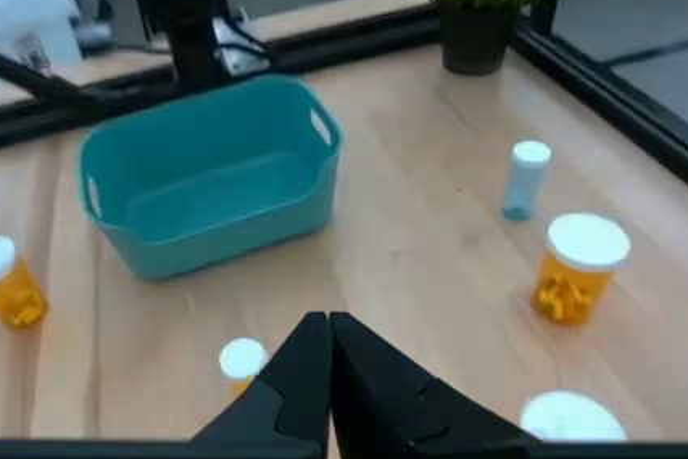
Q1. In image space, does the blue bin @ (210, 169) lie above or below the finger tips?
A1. above

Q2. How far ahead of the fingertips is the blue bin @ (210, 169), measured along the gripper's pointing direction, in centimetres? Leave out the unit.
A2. 40.5

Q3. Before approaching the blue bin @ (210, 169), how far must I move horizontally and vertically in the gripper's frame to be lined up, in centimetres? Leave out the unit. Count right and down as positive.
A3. [-7.4, 5.7]

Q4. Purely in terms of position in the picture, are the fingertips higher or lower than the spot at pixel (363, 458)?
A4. higher

